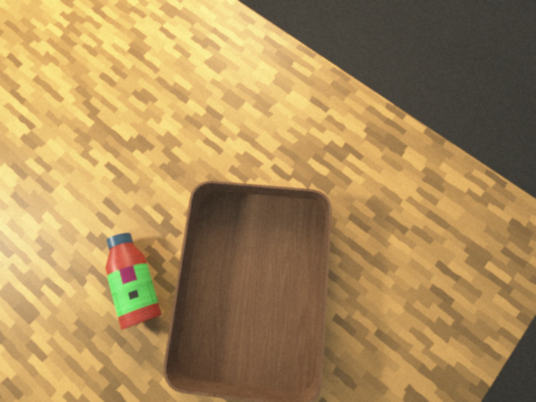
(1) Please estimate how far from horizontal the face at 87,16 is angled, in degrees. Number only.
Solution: 0
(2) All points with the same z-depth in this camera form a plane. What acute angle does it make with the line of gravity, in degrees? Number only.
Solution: 77
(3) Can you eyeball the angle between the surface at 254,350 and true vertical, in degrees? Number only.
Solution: 90
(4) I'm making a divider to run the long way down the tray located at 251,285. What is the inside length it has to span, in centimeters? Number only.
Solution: 24.0
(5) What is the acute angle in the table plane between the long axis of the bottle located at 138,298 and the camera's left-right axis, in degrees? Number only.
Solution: 69
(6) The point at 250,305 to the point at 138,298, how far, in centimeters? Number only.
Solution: 13.6
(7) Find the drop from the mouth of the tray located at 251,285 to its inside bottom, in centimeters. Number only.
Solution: 4.1
